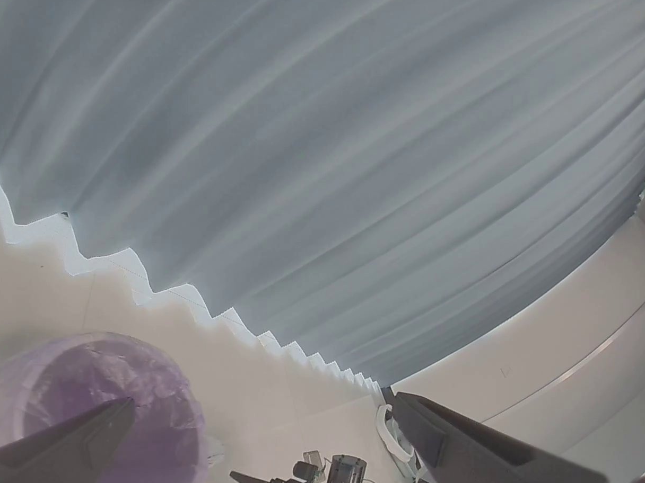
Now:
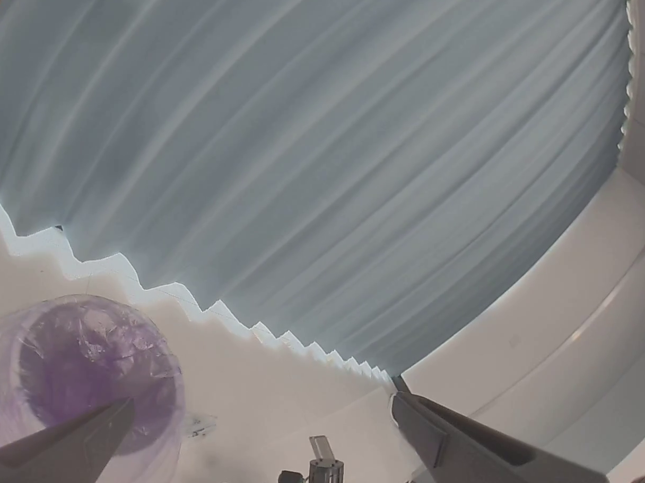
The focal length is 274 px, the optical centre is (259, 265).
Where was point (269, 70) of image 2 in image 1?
[334, 71]
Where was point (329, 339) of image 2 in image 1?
[331, 351]
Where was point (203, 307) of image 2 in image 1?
[214, 313]
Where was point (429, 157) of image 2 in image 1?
[474, 190]
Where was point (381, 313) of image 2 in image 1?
[387, 332]
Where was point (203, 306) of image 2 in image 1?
[213, 312]
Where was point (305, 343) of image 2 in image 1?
[307, 353]
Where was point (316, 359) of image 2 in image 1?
[315, 368]
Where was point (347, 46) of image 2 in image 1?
[423, 61]
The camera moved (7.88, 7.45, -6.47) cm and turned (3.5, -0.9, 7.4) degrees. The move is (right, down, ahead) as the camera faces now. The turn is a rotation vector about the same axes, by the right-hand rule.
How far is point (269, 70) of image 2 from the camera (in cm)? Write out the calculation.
Match in image 1: (334, 71)
Lens distortion: too large to triangulate
Depth by eye ~ 52.5 cm
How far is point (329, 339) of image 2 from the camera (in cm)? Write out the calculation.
Match in image 1: (331, 351)
Lens distortion: small
Corrected for the turn = (331, 351) rotated by (-3.5, 0.9, -7.4) degrees = (349, 360)
Disparity in y = 360 - 339 = 21 px
Pixels from centre = 360 - 265 = 95 px
Depth = (focal length * move down - pixels from centre * move ahead) / disparity = (274 * 7.45 - 95 * (-6.47)) / 21 = (2041.3 - (-614.65)) / 21 = 2655.95 / 21 = 126.5 cm
